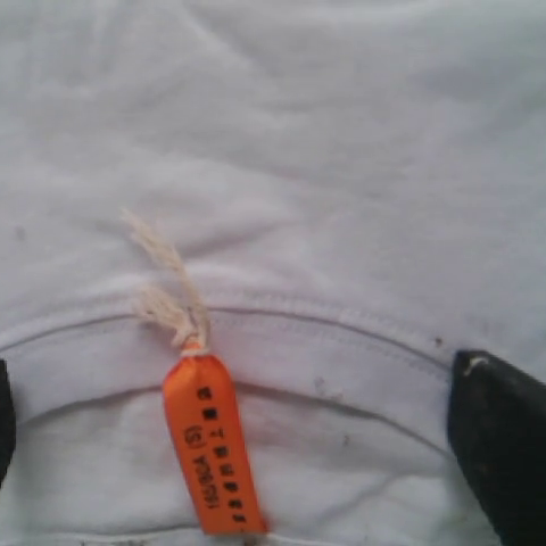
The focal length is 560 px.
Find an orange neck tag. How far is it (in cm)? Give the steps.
Position in the image: (199, 397)
Edges: (178, 455), (243, 440)
Size in the image = √((243 − 178)² + (455 − 440)²) = 67 px
Physical size ≈ 1.4 cm
Depth = focal length × physical size ÷ size in the image = 560 × 1.4 ÷ 67 = 11.7 cm
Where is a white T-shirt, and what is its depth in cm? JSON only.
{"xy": [361, 170], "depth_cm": 11.7}
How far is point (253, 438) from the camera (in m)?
0.130
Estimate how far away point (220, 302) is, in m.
0.124
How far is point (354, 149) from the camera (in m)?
0.116
